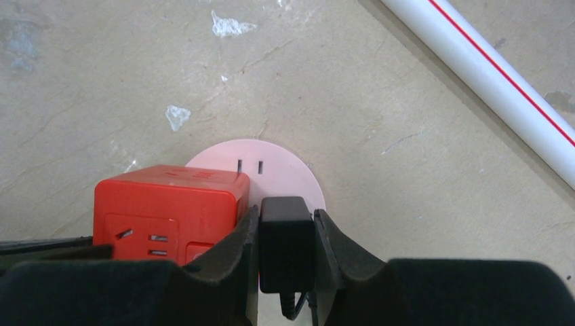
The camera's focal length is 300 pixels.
more distant of the point at column 481, row 244 / the point at column 360, row 271 = the point at column 481, row 244
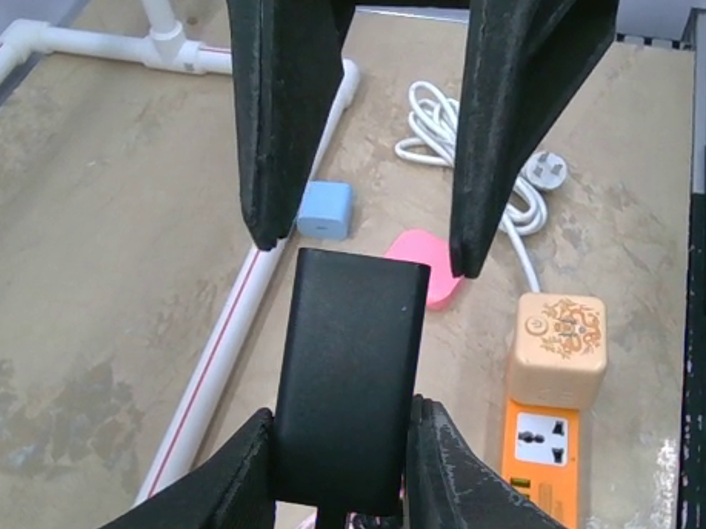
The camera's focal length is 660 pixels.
more distant of the point at column 308, row 386 / the point at column 502, row 348 = the point at column 502, row 348
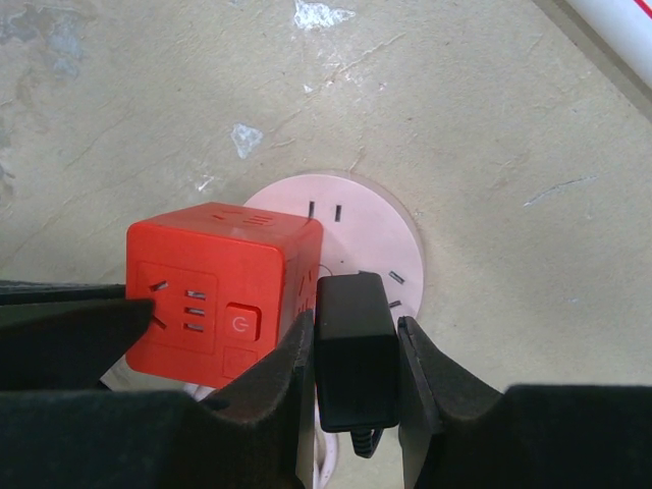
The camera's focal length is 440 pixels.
more distant of the point at column 186, row 95 / the point at column 592, row 132 = the point at column 186, row 95
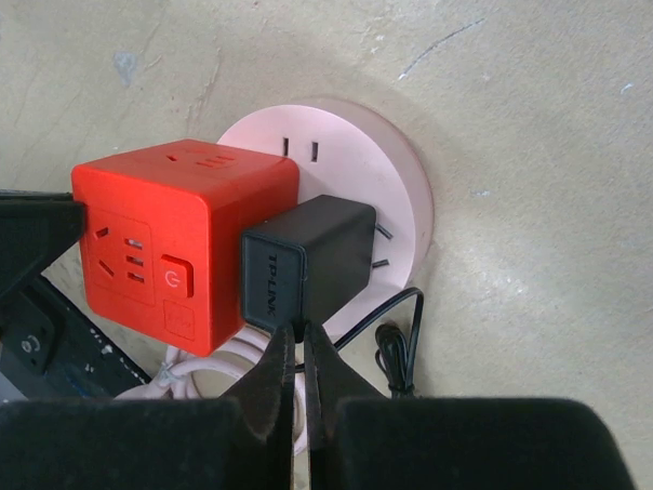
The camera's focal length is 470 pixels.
more distant of the point at column 41, row 70 / the point at column 515, row 372 = the point at column 41, row 70
